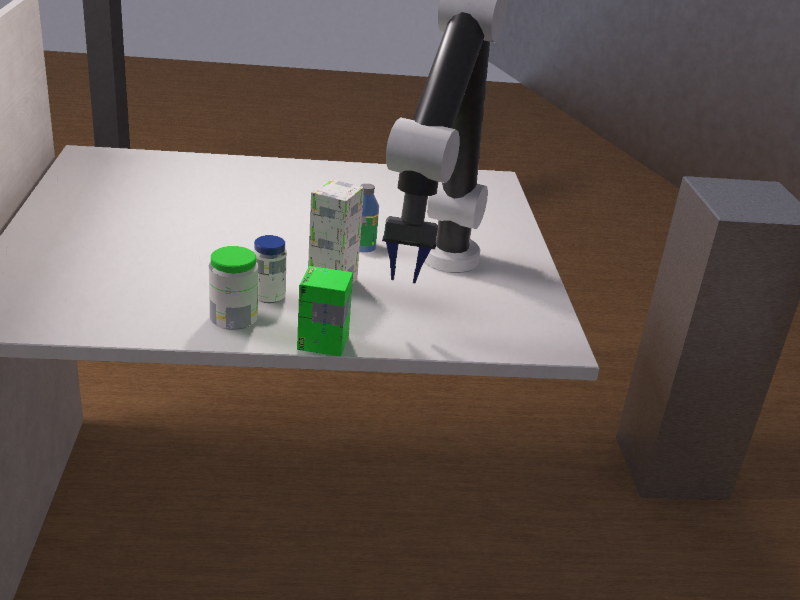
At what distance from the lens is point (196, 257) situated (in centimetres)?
186.5

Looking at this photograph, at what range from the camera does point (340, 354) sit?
1.59 metres

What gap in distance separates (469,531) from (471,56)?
1395 mm

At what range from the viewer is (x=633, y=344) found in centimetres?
342.9

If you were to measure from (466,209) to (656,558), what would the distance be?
1.22 meters

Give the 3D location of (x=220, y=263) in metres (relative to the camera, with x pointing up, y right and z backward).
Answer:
(0.063, -0.309, -1.579)

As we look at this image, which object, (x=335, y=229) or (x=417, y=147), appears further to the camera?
(x=335, y=229)

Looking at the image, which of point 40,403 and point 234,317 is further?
point 40,403

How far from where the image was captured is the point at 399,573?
2350 mm

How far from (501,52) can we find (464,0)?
5106 millimetres

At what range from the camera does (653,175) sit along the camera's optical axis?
4979 mm

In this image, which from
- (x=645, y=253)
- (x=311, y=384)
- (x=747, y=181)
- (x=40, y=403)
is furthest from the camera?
(x=645, y=253)

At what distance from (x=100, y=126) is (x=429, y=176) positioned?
7.598 ft

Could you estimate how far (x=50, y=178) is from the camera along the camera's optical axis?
2.14 metres

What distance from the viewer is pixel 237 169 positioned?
7.481ft

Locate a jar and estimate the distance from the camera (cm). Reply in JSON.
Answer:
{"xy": [233, 287], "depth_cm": 159.1}

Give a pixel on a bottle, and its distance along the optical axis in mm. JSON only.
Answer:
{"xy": [369, 219], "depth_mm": 1911}

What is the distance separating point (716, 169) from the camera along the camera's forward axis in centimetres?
455.9

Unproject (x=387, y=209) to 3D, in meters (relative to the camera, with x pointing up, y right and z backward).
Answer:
(0.212, -0.029, -2.150)
